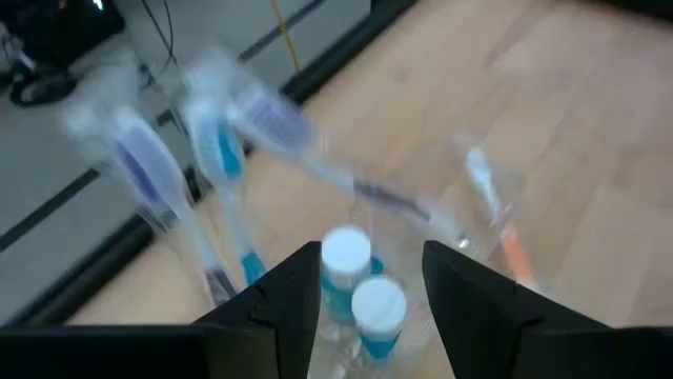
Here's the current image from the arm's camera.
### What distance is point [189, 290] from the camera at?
0.243 m

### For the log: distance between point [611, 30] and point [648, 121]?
0.126 m

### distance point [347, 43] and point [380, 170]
0.151 m

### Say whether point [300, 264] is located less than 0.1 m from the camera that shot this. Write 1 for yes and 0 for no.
1

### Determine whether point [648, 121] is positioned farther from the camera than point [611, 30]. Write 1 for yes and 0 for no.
0

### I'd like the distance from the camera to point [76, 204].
1.339 m

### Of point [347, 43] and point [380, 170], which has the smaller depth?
Point [380, 170]

